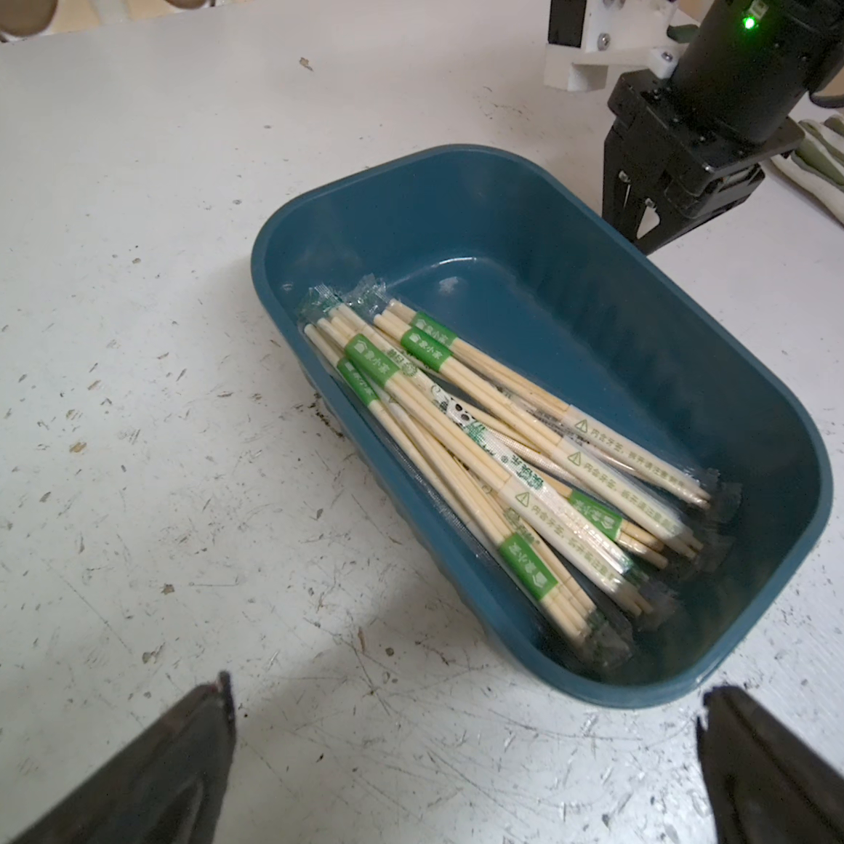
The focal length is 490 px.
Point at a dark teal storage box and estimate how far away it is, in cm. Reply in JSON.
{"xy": [459, 222], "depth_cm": 31.3}
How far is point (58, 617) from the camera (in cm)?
19.1
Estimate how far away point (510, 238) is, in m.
0.31
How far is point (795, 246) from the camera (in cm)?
37.9
